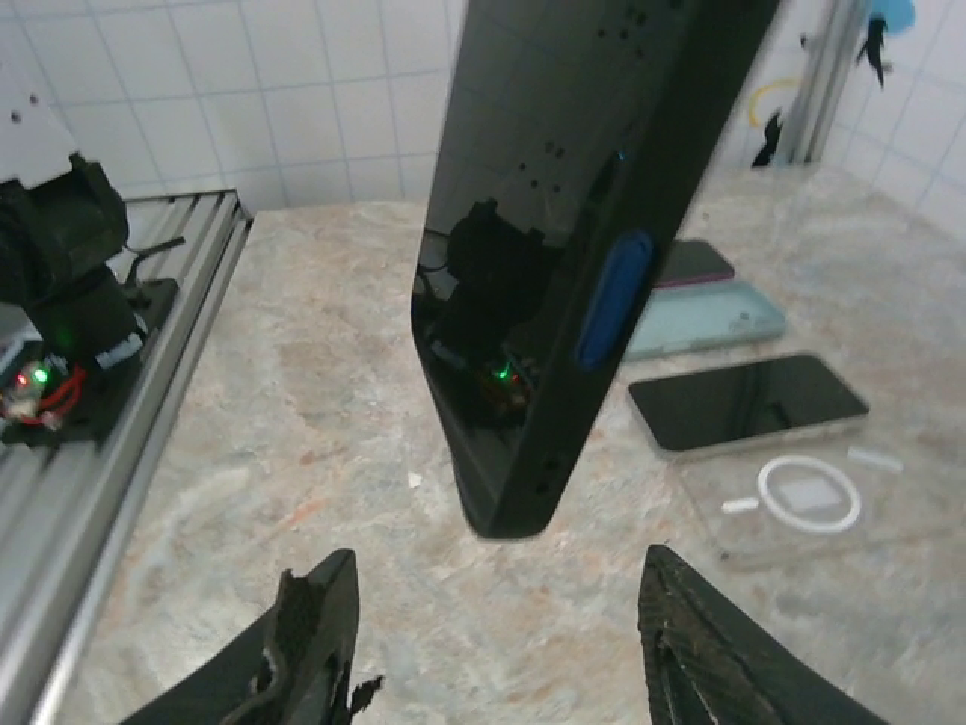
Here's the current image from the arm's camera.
Which is smaller in the real world: the blue side button at <628, 260> or the phone at <710, 408>?
the blue side button
If the camera stays put, does the phone at <710, 408> need to go right or left to end up horizontally centred?
left
Relative to the phone at <710, 408>, where is the blue side button at <628, 260> along the camera's left/right, up/down and forward/back axes? In millimeters, please.
left by 131 mm, then up by 41 mm, then back by 325 mm
